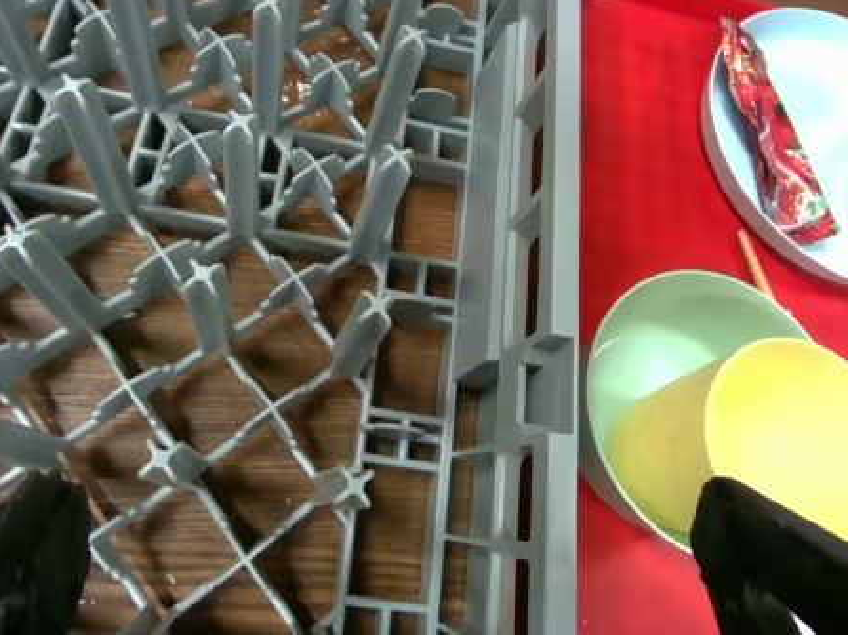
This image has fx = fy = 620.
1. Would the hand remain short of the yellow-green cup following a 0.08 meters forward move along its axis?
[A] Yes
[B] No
A
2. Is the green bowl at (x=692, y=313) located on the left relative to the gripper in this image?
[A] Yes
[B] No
B
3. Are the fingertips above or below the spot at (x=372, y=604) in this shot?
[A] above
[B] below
A
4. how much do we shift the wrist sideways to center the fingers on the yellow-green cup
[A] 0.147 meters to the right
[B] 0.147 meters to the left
A
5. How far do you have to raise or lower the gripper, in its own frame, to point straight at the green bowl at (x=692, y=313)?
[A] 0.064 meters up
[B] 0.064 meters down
B
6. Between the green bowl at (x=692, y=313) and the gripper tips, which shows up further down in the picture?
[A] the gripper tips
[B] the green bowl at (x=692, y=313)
A
